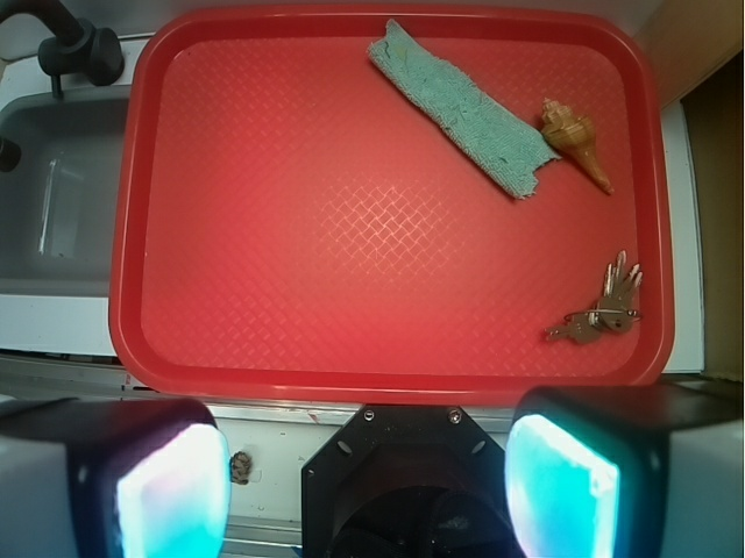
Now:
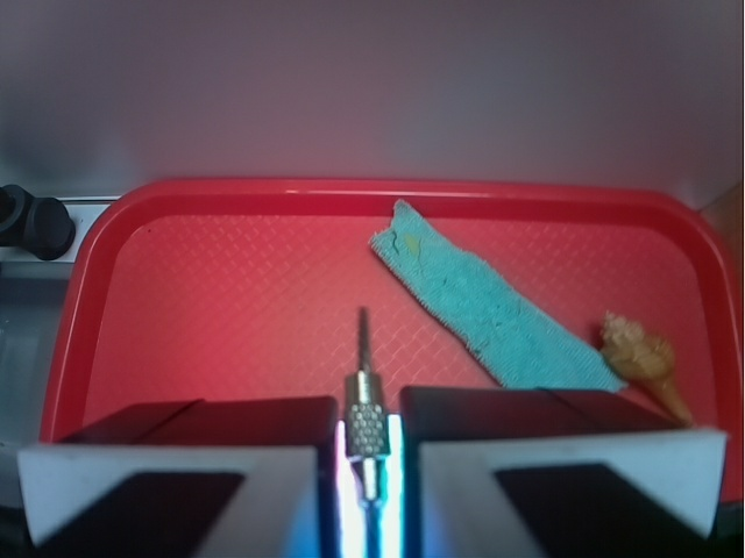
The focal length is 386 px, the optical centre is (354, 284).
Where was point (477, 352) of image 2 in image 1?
[448, 129]
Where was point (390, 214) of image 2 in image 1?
[383, 33]
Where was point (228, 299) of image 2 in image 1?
[258, 100]
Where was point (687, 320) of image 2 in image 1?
[613, 115]
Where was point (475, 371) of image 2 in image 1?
[446, 144]
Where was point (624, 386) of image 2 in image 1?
[557, 157]
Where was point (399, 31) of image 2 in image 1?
out of view
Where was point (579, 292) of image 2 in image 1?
[528, 91]
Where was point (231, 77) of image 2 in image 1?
out of view
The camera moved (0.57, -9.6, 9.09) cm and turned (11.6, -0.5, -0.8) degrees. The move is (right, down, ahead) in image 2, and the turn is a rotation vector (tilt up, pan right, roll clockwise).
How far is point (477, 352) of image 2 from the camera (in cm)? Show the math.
Same point in image 1: (448, 129)
Lens distortion: small
Corrected for the turn = (448, 129) rotated by (-11.6, 0.5, 0.8) degrees = (448, 215)
Parallax in y = 215 - 352 = -137 px
Pixels from centre = 215 - 284 = -69 px
Depth = (focal length * move down - pixels from centre * move ahead) / parallax = (386 * (-9.6) - (-69) * 9.09) / (-137) = (-3705.6 - (-627.21)) / (-137) = -3078.39 / (-137) = 22.5 cm
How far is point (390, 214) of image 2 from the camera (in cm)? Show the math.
Same point in image 1: (383, 33)
Lens distortion: too large to triangulate
Depth by eye ~ 25.8 cm
